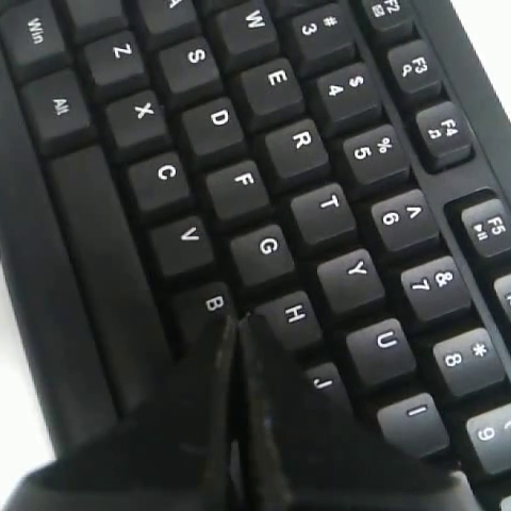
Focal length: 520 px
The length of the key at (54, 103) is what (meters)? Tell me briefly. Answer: Looks like 0.022 metres.
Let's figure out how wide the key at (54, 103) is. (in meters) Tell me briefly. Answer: It's about 0.016 metres across.
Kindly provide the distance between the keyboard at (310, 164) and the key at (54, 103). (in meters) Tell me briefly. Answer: About 0.074 metres apart.
